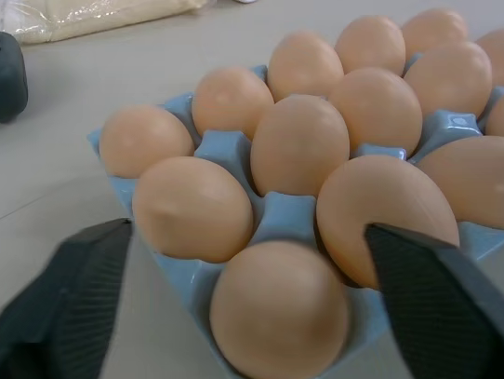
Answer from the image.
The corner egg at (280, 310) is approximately 1.5 inches in width.
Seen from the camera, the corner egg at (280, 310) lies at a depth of 3.5 inches.
